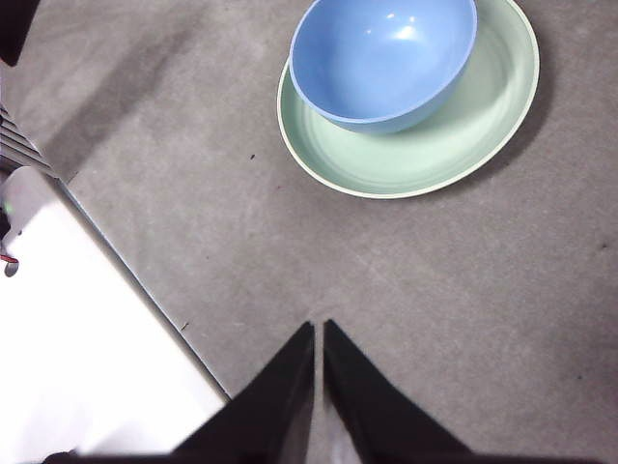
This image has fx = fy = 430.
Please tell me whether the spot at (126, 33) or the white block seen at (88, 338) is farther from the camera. the spot at (126, 33)
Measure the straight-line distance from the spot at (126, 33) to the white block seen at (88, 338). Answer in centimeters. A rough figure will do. 34 centimeters
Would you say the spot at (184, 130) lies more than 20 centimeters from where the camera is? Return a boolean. true
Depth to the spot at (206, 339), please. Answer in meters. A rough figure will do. 0.35 meters
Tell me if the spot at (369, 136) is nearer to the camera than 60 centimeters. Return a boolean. true
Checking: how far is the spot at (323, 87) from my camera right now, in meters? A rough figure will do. 0.36 meters
